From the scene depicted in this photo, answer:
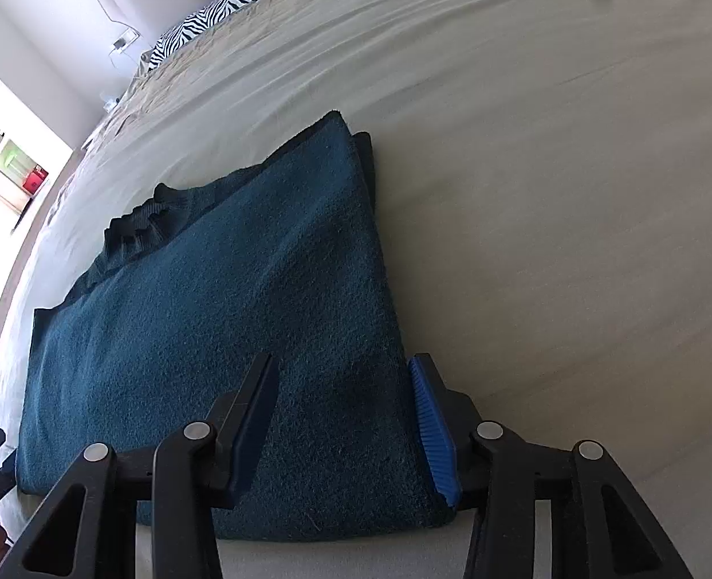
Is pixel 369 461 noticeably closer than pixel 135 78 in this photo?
Yes

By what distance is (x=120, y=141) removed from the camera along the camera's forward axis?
2.167ft

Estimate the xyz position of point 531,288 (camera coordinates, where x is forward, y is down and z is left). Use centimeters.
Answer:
(15.0, 0.0, -8.1)

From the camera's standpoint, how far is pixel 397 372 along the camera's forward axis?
0.481ft

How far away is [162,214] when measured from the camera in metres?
0.317

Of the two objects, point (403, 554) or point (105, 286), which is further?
point (105, 286)

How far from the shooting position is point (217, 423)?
8.1 centimetres

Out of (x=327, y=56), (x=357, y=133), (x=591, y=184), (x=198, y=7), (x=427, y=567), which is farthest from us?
(x=198, y=7)

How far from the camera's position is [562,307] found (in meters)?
0.139

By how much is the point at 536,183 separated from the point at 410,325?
0.344 feet

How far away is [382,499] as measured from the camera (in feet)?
0.410

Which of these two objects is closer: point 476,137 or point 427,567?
point 427,567

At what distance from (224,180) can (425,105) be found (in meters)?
0.185

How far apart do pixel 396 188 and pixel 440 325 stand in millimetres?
96

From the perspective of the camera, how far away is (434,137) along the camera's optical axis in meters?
0.220

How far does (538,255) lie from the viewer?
15.4 cm

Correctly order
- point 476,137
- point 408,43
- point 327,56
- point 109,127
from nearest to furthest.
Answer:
point 476,137
point 408,43
point 327,56
point 109,127

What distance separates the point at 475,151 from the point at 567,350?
0.133 m

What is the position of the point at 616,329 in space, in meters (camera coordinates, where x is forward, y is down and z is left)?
(0.122, 0.019, -0.113)

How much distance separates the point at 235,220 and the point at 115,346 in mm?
151

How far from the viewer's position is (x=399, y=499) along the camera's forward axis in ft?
0.400

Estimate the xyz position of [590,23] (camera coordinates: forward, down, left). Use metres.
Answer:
(0.208, -0.247, -0.228)

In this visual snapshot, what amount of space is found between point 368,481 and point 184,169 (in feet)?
1.263
